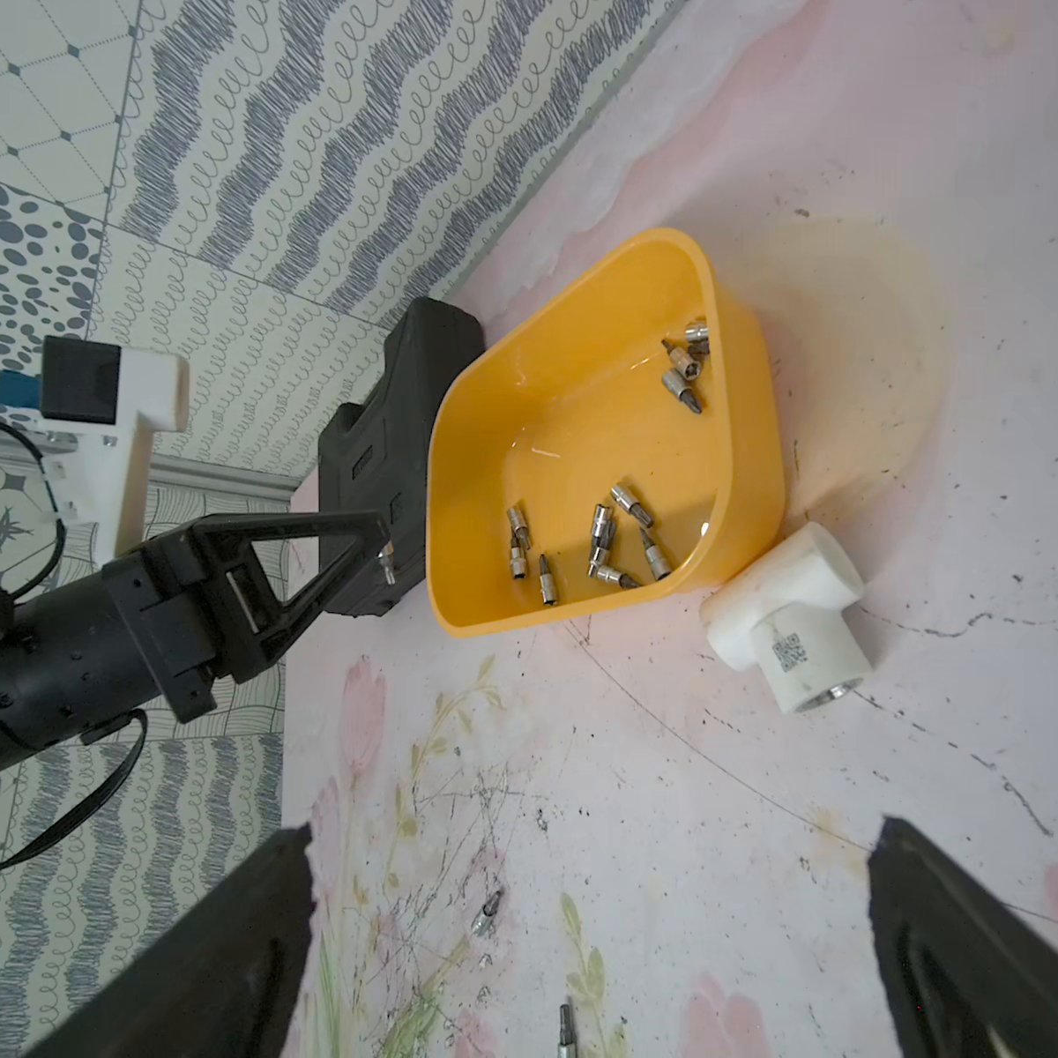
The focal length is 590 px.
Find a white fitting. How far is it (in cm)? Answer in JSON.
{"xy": [777, 626], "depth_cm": 23.2}
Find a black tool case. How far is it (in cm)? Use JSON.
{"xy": [376, 435], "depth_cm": 49.6}
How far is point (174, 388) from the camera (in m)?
0.25
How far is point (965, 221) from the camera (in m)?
0.23
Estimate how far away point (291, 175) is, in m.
0.48
